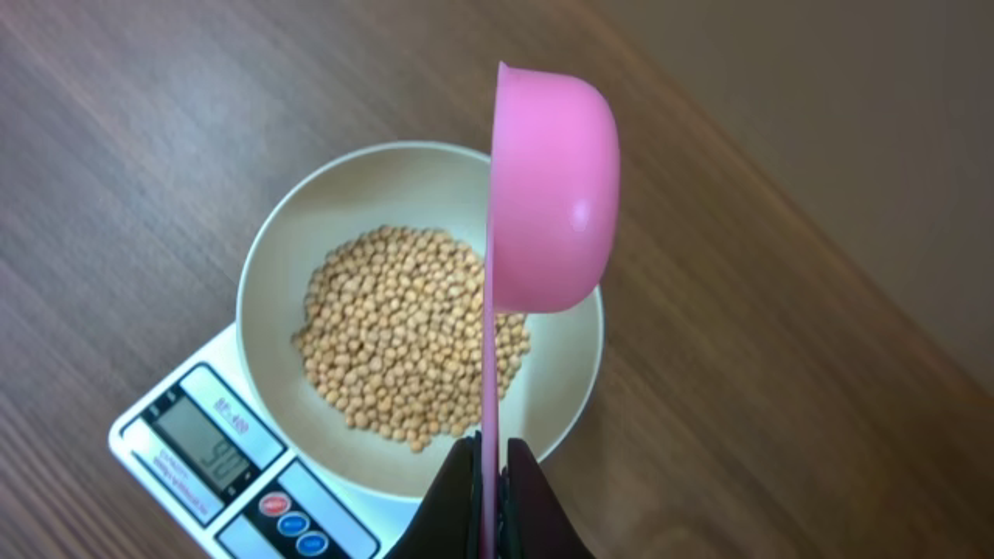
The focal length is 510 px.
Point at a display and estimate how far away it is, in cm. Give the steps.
Pixel: (184, 424)
Opposite edges: (169, 408), (234, 479)
Apparent size = sqrt((234 - 169)^2 + (479 - 408)^2) = 96 px
Actual size: about 5.1 cm
Depth = focal length * actual size / apparent size = 510 * 5.1 / 96 = 27.1 cm
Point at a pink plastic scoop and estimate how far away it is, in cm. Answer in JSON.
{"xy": [553, 152], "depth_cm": 11.4}
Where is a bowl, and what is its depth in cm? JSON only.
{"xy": [401, 184], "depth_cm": 27.0}
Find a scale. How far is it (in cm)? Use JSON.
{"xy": [257, 503], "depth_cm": 26.3}
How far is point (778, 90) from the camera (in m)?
0.394
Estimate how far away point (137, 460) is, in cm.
25.7
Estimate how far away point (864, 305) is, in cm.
43.9
